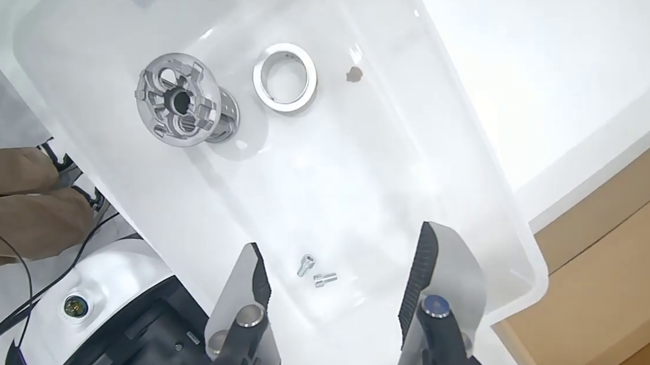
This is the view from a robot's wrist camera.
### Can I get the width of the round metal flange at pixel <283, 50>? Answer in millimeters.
49 mm.

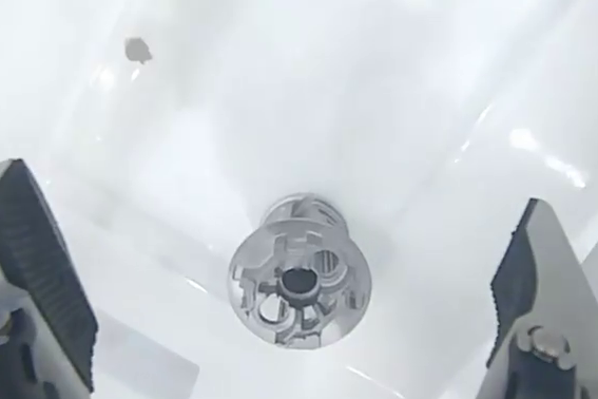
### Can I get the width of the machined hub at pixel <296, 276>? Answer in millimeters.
51 mm.

